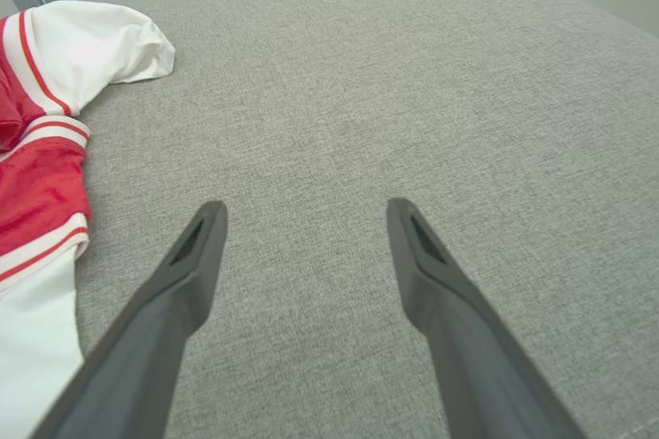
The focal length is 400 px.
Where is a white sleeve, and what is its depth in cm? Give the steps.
Position in the image: (101, 44)
Endpoints: (41, 66), (150, 19)
Size in pixels = √((150 − 41)² + (66 − 19)²) = 119 px
True size ≈ 7.4 cm
Depth = focal length × true size ÷ size in pixels = 400 × 7.4 ÷ 119 = 24.9 cm
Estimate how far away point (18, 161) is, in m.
0.193
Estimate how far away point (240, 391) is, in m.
0.141
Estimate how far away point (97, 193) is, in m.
0.197
